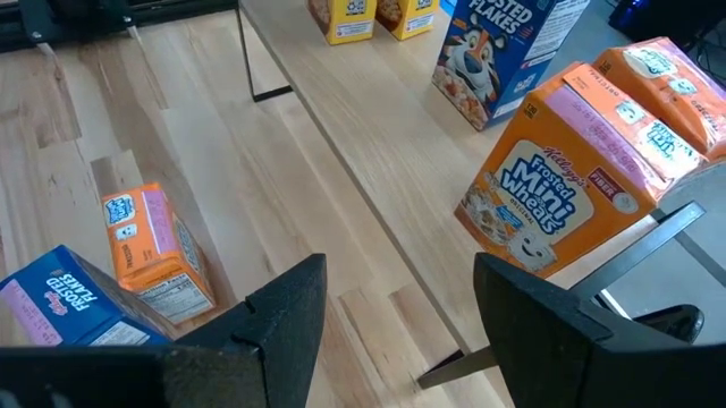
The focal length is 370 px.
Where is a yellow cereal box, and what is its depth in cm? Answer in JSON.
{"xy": [344, 17], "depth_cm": 32.4}
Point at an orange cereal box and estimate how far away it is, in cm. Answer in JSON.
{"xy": [649, 68], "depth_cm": 18.0}
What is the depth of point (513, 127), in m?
0.178
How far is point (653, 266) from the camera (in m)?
1.435
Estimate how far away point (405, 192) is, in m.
0.274
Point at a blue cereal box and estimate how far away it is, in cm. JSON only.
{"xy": [507, 33], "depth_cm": 24.9}
